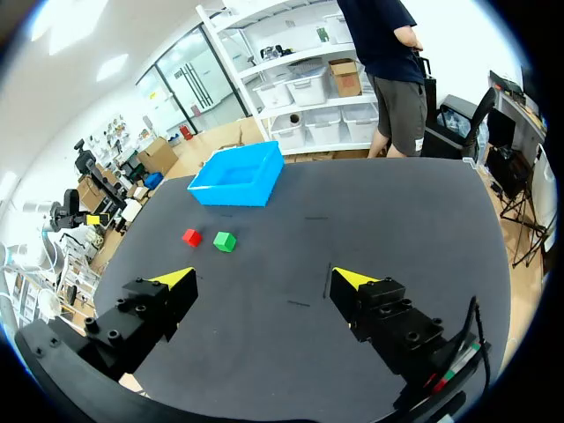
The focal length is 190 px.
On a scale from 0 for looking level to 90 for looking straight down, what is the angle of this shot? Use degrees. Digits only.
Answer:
46
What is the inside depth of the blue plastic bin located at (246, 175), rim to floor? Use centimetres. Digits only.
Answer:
6.8
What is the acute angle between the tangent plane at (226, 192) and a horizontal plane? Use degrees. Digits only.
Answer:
86
